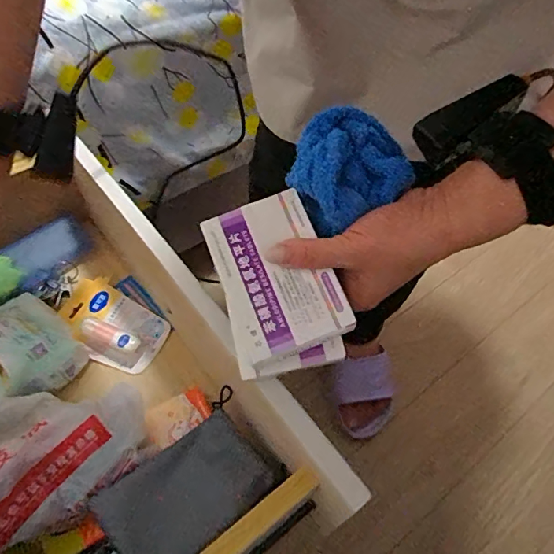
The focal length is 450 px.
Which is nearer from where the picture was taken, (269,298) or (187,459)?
(269,298)

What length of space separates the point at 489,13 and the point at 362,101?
0.416ft

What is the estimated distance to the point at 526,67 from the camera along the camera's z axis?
0.38m

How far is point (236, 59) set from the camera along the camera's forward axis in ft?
2.07

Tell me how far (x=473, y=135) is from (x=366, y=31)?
0.608 ft

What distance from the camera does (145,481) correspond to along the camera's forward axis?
1.140ft

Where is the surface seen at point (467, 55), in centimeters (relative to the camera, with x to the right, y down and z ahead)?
(16.8, -19.5, 39.9)

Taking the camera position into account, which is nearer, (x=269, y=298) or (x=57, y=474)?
(x=269, y=298)

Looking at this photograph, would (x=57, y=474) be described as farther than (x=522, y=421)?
No

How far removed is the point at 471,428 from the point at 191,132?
64.1cm

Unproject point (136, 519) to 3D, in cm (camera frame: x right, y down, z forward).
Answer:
(-10.4, 17.9, 33.4)

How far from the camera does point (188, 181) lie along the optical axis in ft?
2.32

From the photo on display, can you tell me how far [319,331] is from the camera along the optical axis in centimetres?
29.1

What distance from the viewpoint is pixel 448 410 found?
75.8 centimetres

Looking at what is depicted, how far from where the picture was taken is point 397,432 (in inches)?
29.38

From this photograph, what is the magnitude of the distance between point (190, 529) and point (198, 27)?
21.71 inches

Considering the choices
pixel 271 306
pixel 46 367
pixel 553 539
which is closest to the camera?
pixel 271 306

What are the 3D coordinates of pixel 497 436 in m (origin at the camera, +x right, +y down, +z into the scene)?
(0.361, 0.261, 0.742)

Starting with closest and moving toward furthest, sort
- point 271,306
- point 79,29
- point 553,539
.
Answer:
1. point 271,306
2. point 79,29
3. point 553,539

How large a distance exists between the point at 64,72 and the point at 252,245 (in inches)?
14.17

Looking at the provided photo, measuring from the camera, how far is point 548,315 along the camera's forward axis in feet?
2.88

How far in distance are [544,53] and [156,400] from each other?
46.0 cm

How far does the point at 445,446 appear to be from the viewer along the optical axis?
72.6cm
